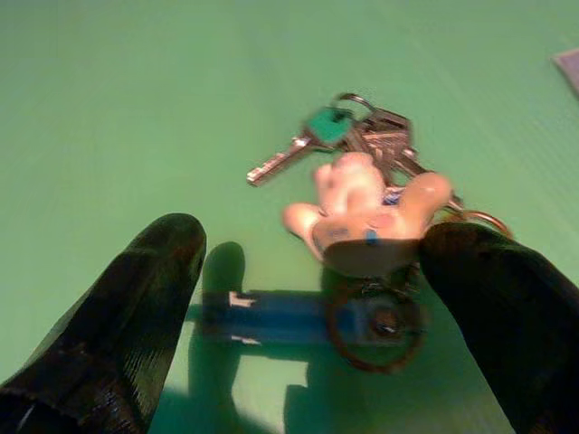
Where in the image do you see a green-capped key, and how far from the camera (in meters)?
(311, 131), 0.138 meters

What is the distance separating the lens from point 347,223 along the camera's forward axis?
0.106m

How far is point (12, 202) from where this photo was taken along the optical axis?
0.486ft

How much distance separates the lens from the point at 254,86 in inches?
6.13

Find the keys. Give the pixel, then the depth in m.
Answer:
(362, 145), 0.130 m

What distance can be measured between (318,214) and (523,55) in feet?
0.348

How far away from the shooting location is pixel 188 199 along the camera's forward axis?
13.8 cm

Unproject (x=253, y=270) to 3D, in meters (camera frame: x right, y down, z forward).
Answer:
(-0.012, 0.019, 0.122)

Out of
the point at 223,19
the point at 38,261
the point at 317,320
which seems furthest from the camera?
the point at 223,19

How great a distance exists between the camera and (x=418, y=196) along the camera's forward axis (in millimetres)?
102

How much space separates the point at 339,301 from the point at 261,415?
0.130 ft

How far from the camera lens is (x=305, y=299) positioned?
0.371 feet

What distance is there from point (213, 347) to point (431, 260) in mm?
72

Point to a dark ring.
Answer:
[374, 326]

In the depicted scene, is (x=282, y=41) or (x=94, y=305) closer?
(x=94, y=305)

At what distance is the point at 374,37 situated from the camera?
160 millimetres

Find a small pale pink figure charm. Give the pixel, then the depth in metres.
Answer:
(365, 212), 0.106 metres

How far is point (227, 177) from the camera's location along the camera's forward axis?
0.456 feet

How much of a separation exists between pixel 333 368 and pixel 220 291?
0.141 feet

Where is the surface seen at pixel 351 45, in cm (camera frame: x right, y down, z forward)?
(2.7, -7.3, 15.9)

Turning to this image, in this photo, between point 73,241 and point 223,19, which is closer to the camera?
point 73,241
